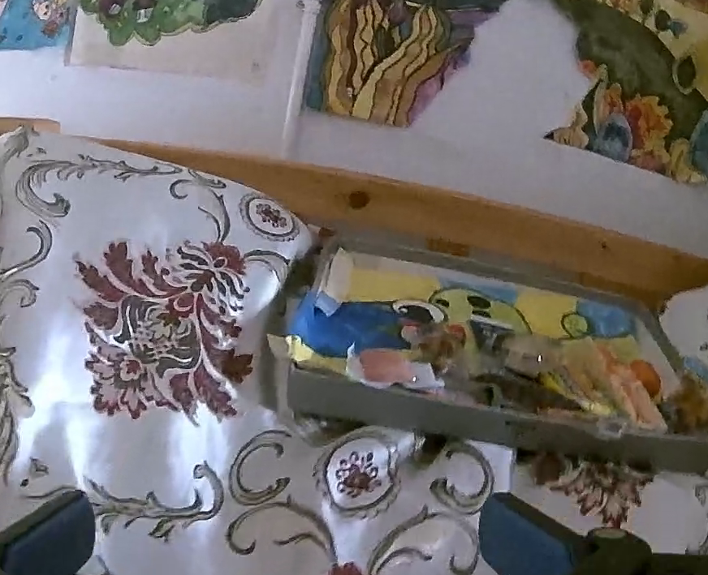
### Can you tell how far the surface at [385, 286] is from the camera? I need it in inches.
24.0 in

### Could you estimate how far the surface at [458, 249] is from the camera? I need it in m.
0.663 m

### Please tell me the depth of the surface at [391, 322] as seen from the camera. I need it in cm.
55.5 cm

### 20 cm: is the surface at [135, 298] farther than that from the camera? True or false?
True

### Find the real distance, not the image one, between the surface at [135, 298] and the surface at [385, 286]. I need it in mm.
266 mm

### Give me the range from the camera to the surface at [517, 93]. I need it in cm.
68.7 cm

